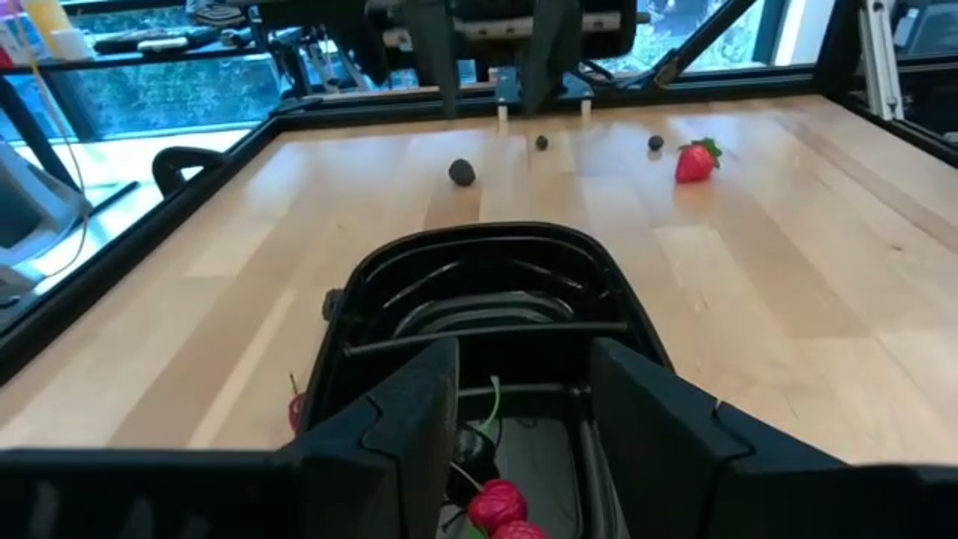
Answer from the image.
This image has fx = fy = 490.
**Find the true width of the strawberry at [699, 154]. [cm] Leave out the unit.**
3.3

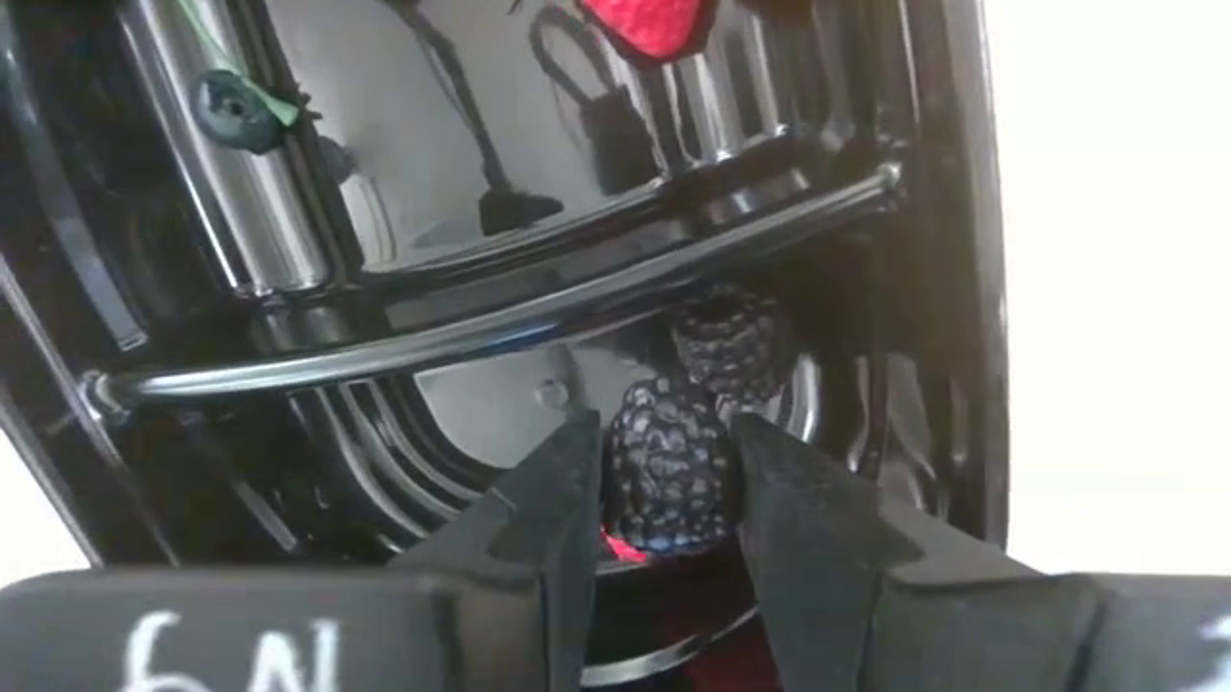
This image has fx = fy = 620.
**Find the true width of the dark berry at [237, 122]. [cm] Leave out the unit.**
2.1

